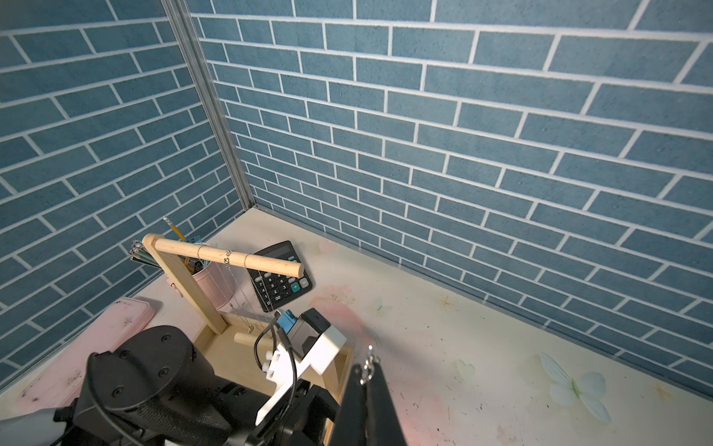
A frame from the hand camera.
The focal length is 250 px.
- camera proximity the surface at (441,64) vs the surface at (654,405): surface at (441,64)
- the surface at (654,405) / the surface at (647,204) distance (centimeters): 35.4
- the surface at (441,64) / the surface at (156,290) distance (centimeters): 74.9
- closer to camera (the surface at (85,414) vs the surface at (579,161)): surface at (85,414)
- range to the surface at (253,236) (centimeters): 72.8
- depth of the surface at (647,204) (centimeters): 34.8
- sensor-to-surface at (156,290) distance (centimeters): 60.2
